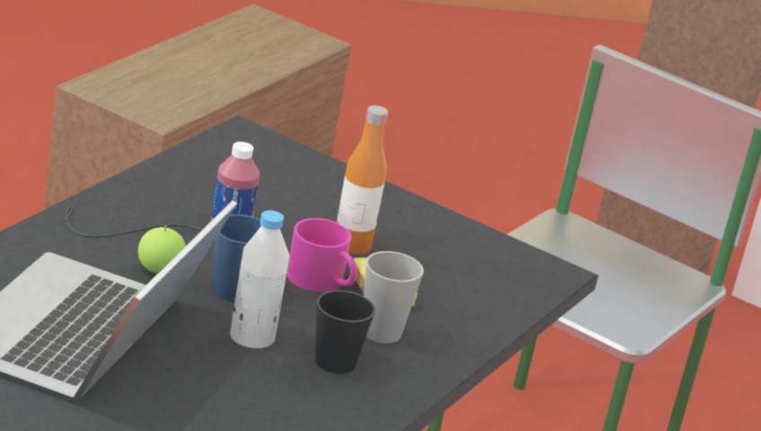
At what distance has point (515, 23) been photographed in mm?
6461

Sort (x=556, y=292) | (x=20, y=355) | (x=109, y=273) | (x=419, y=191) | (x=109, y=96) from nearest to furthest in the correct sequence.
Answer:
(x=20, y=355)
(x=109, y=273)
(x=556, y=292)
(x=109, y=96)
(x=419, y=191)

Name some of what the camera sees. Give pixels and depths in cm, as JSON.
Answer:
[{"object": "cup", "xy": [341, 329], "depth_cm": 267.7}]

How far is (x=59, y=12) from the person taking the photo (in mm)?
5915

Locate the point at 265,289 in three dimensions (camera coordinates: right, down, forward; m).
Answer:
(-0.157, 0.101, 2.699)

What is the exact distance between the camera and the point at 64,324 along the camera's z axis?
8.820ft

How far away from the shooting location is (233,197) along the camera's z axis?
2.976m

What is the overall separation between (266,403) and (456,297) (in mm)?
444

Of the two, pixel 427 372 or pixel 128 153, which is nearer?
pixel 427 372

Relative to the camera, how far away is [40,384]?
2559 millimetres

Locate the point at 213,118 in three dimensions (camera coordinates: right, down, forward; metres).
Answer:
(-0.378, -0.218, 4.477)

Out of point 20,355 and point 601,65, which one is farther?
point 601,65

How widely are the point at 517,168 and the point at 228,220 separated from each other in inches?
108.14

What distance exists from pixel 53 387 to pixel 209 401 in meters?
0.205

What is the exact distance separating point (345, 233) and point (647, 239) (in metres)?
2.226

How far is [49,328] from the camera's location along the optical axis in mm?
2676

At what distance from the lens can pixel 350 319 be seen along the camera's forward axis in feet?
9.019

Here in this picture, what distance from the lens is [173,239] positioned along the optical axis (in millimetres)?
2848
